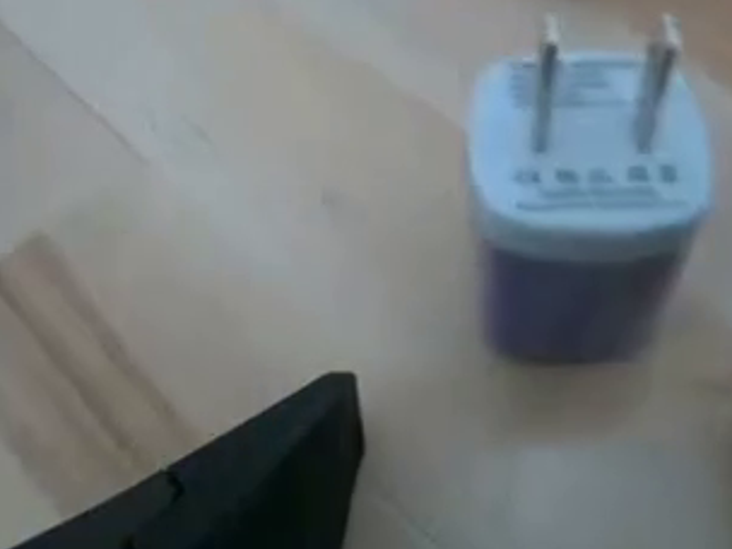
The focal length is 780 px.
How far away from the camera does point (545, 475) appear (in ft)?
0.342

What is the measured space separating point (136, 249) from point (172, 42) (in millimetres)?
49

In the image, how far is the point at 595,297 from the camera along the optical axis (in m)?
0.095

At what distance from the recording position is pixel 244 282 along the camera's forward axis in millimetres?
127

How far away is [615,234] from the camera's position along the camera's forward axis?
84 mm

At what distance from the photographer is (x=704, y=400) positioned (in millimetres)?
107

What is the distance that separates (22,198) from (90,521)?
8.7 centimetres

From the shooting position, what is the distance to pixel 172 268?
13.0cm

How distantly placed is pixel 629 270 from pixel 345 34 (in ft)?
0.290

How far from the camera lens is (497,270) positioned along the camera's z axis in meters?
0.097

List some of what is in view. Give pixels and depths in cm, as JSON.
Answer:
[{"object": "purple plug charger", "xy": [586, 201], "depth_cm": 8.6}]

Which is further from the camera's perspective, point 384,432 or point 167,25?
point 167,25

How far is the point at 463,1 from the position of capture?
15.9 centimetres

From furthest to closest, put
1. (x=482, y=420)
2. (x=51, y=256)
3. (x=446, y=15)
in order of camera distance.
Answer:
1. (x=446, y=15)
2. (x=51, y=256)
3. (x=482, y=420)

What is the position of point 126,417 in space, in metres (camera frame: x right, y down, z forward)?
(-0.033, 0.020, 0.117)

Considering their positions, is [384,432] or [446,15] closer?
[384,432]

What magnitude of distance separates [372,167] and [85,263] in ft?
0.159

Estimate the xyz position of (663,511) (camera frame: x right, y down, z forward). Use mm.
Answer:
(40, 32, 99)
